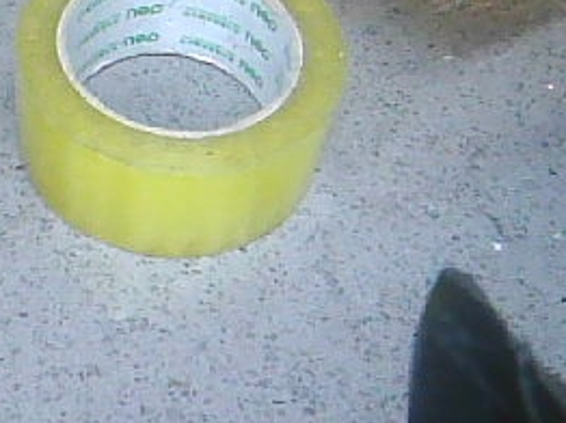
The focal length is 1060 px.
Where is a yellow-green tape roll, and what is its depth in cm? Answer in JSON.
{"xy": [156, 190], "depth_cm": 32.7}
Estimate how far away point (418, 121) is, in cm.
39.8
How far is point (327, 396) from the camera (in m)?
0.328
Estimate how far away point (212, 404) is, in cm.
32.4
